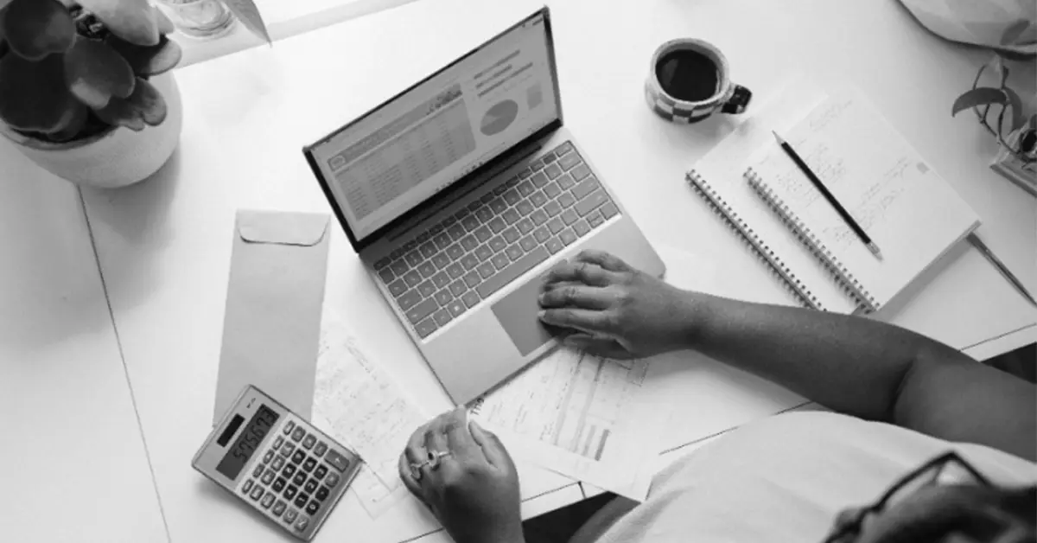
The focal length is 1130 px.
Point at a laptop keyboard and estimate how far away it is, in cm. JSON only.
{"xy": [494, 239], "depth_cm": 122.0}
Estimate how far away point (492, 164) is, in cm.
122.9
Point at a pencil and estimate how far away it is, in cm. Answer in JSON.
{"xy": [829, 196], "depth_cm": 123.9}
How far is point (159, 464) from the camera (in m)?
1.16
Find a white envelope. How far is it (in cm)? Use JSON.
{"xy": [273, 308], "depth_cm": 119.7}
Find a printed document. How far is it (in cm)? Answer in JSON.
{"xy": [363, 413], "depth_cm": 118.6}
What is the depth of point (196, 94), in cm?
125.3
